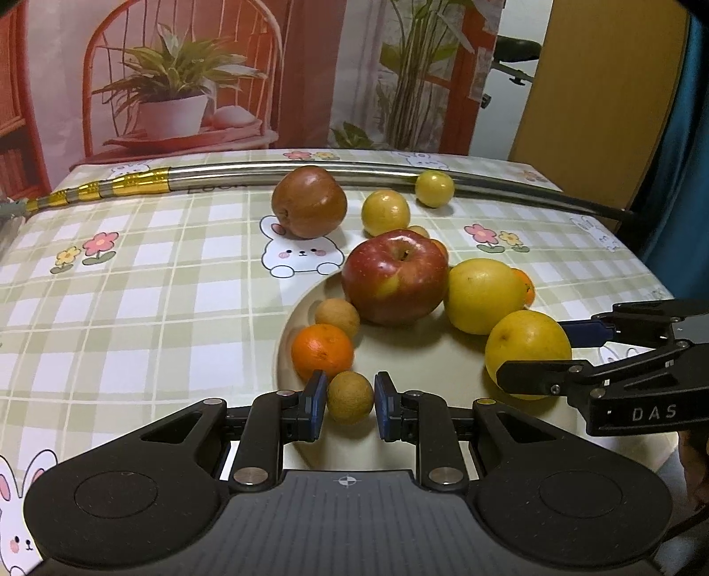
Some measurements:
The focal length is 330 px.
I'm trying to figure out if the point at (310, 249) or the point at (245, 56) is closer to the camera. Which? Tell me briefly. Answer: The point at (310, 249), it seems.
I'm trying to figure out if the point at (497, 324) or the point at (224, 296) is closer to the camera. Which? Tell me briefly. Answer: The point at (497, 324), it seems.
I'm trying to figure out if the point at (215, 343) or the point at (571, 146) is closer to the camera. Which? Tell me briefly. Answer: The point at (215, 343), it seems.
